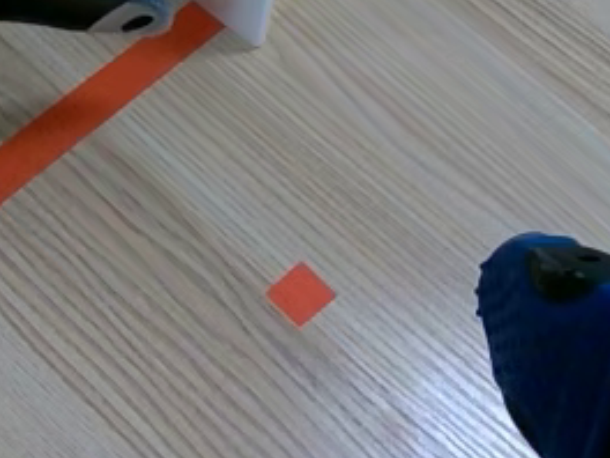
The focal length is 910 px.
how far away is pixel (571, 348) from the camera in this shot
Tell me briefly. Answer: The depth is 10.1 cm.
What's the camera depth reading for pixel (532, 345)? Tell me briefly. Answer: That's 10.8 cm.
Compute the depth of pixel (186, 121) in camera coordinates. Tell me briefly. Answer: 36.8 cm or so.
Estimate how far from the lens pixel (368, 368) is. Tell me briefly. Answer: Depth: 33.6 cm.
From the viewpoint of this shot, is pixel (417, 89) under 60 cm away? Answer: yes
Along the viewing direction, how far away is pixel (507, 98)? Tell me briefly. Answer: I'd say 39.8 cm.
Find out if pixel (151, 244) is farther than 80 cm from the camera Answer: no
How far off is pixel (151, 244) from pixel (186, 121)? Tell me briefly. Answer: approx 5.7 cm
